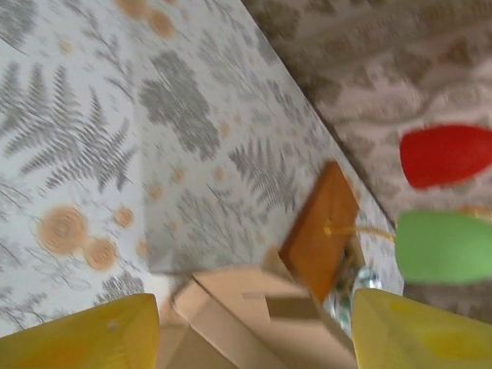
Across and up/down, how far is the box @ (246, 321) from where the TCP is pointing (meters)? Round it. Answer in a sentence. 0.01 metres left and 0.27 metres down should do it.
Tell me the distance from the camera to the box @ (246, 321). Measure in meters. Round it. Tell me briefly. Around 0.43 metres.
